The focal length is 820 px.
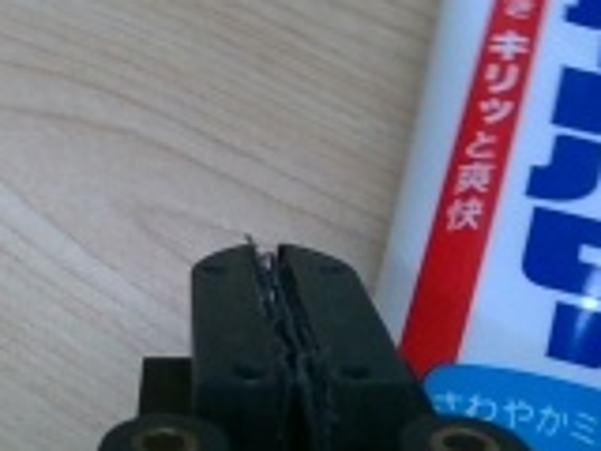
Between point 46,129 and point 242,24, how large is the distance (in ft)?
0.134

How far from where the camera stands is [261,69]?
150mm

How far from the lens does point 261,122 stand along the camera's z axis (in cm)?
14.6

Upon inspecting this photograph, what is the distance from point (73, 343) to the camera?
130 mm

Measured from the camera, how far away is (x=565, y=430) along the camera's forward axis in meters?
0.115

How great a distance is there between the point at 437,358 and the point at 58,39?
0.295ft

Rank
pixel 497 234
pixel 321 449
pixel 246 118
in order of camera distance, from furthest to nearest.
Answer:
pixel 246 118 > pixel 497 234 > pixel 321 449

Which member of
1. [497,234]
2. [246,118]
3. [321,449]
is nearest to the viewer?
[321,449]

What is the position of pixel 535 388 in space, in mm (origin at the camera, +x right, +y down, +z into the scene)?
(32, 23, 117)

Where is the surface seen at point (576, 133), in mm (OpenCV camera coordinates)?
(40, -14, 128)

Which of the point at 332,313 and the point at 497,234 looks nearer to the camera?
the point at 332,313

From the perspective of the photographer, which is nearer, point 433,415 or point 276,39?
point 433,415

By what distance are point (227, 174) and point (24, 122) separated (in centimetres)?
3.9

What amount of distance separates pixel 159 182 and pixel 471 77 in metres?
0.054

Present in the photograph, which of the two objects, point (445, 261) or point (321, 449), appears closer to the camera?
point (321, 449)

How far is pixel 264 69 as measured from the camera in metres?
0.150

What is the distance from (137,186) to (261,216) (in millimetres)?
22

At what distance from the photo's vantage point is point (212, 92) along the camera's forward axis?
5.81 inches

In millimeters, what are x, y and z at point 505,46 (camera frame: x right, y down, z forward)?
(31, -28, 134)

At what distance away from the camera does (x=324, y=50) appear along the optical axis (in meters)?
0.151

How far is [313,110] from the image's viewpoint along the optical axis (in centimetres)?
14.7

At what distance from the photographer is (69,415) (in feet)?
0.413

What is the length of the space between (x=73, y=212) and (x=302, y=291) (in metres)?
0.062
